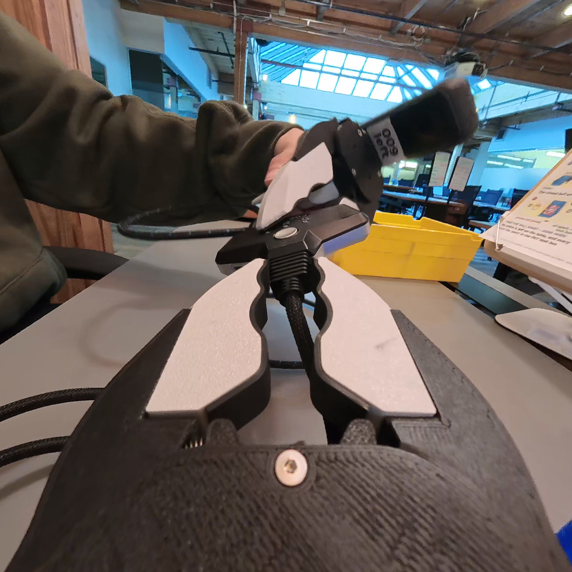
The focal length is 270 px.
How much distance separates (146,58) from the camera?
457.0cm

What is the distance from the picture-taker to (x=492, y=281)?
0.59 meters

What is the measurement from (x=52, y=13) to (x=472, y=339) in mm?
1113

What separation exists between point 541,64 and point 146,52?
6.78 metres

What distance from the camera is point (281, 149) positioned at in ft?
0.86

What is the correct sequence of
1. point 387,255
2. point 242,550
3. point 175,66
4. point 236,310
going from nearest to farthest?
point 242,550 < point 236,310 < point 387,255 < point 175,66

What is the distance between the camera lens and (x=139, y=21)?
420.1cm

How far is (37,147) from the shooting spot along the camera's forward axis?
0.991 feet

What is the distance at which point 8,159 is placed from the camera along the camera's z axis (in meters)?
0.30

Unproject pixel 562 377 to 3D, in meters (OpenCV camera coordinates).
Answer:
(0.306, 0.101, 0.294)

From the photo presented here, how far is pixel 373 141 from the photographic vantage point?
247mm

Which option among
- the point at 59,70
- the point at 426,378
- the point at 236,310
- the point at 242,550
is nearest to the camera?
the point at 242,550

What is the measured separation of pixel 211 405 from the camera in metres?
0.07

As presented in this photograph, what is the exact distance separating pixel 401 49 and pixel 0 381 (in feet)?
20.67

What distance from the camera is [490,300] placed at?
1.583 ft

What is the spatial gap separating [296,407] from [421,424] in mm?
170

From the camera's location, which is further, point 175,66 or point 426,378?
point 175,66

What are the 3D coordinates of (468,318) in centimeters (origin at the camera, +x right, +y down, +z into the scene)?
(27.9, 4.8, 40.6)

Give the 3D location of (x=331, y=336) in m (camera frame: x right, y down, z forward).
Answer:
(0.015, 0.015, 0.083)

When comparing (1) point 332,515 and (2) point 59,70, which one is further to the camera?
(2) point 59,70

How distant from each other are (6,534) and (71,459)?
13.9cm

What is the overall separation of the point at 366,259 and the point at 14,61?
514 mm
